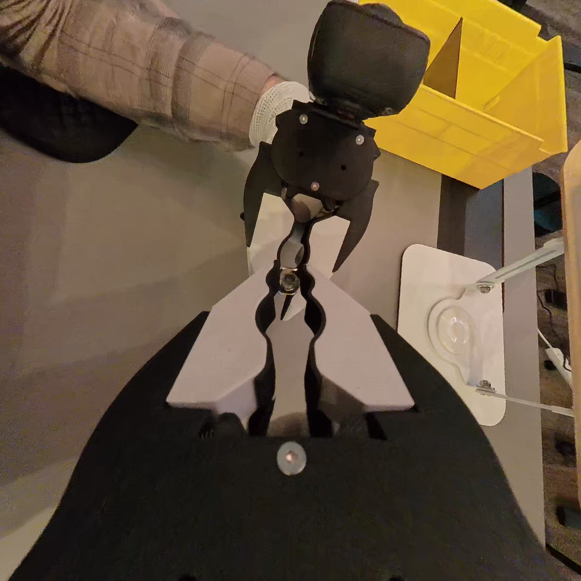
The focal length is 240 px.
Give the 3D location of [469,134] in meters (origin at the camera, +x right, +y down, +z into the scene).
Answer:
(0.229, -0.200, 0.313)

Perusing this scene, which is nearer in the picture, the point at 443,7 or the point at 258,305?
the point at 258,305

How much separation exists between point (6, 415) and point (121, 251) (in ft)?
0.581

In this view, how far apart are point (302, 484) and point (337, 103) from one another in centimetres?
13.8

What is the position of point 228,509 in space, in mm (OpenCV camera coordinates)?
(-11, 38, 43)

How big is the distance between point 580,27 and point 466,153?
3.435m

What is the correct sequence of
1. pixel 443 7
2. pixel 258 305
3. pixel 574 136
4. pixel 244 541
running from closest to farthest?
pixel 244 541
pixel 258 305
pixel 443 7
pixel 574 136

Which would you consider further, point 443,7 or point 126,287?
point 443,7

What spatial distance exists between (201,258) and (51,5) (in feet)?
0.811

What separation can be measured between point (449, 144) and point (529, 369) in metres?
0.339

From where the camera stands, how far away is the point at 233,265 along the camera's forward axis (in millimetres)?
291

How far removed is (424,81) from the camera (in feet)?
1.358

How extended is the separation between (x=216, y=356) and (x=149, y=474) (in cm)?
3.3

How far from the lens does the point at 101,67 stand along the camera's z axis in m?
0.231

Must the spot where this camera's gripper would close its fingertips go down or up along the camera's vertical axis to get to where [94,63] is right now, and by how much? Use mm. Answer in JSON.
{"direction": "up", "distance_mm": 199}

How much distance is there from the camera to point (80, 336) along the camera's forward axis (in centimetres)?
24.3

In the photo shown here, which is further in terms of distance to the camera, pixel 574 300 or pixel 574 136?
pixel 574 136

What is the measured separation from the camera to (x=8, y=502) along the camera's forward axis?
8.18 inches

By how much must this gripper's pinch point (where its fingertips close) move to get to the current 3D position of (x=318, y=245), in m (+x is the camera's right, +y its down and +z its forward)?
(0.020, -0.019, 0.030)

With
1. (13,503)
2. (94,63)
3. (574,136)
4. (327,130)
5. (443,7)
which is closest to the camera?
(327,130)

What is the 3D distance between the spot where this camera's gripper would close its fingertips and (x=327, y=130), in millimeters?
96

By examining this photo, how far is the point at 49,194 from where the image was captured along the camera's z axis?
0.863 ft

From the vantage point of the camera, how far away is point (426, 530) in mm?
41

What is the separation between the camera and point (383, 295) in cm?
32.5

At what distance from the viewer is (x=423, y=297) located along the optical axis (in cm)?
33.3

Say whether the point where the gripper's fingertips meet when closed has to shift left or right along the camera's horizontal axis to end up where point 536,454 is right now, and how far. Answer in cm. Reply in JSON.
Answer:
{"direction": "right", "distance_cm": 32.9}

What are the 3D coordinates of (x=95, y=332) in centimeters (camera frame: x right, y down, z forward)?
(-19.8, 4.3, 24.7)
